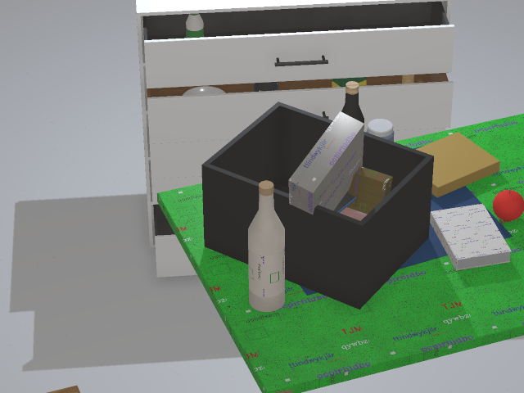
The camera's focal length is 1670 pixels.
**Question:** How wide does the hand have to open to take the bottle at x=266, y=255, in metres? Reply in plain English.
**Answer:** Something like 0.07 m.

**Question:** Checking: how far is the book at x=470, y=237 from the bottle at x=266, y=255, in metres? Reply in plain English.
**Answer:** That's roughly 0.51 m.

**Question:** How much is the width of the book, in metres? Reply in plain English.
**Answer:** Best guess: 0.13 m.

